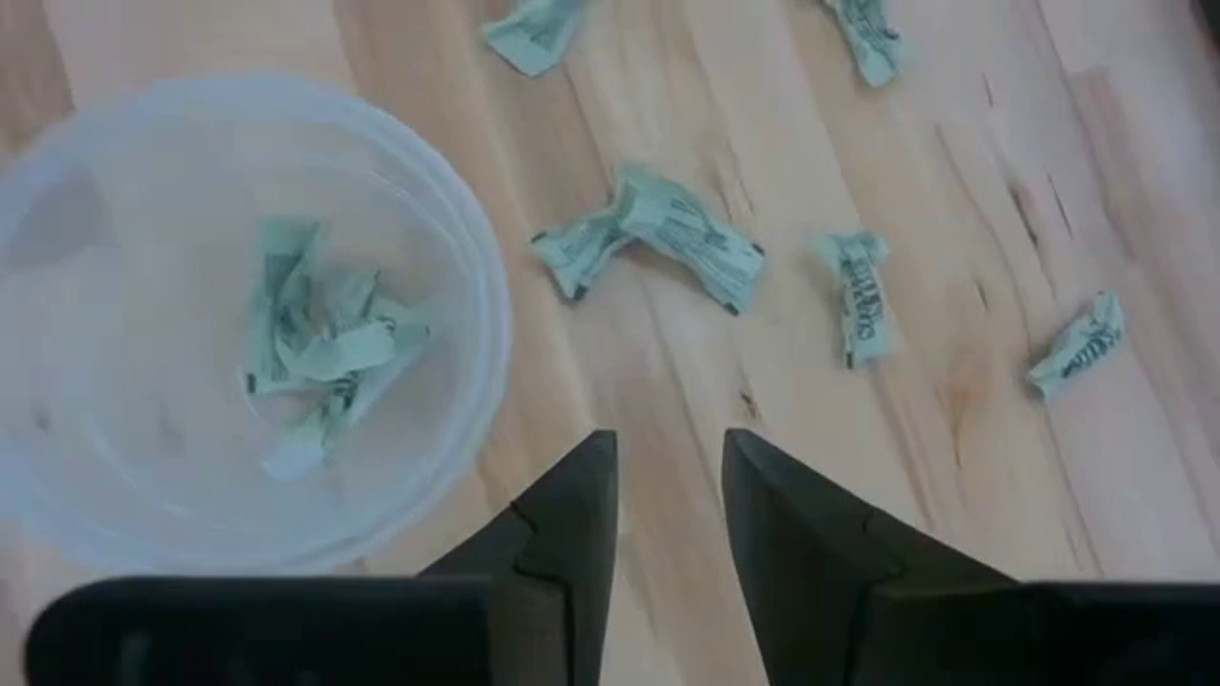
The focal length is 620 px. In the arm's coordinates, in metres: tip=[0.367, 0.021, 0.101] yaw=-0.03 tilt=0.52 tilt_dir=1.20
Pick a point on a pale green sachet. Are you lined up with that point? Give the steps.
Pale green sachet: at (1095, 334)
Where the gripper would land: (584, 439)
Error right in the picture ≈ 0.214 m
Error up in the picture ≈ 0.042 m
Picture right, in the arm's axes = (cos(yaw), sin(yaw)) = (cos(-0.03), sin(-0.03)) = (1.000, -0.030)
Picture up, in the arm's axes = (-sin(yaw), cos(yaw)) = (0.030, 1.000)
Move = error right × picture right + error up × picture up = 0.214 × (1.000, -0.030) + 0.042 × (0.030, 1.000) = (0.215, 0.036) m
Goal = tip + move = (0.367, 0.021) + (0.215, 0.036) = (0.582, 0.057) m
Length of the move = √(0.215² + 0.036²) = 0.218 m
Lined up (within 0.02 m)? 0.218 ≥ 0.02, so no
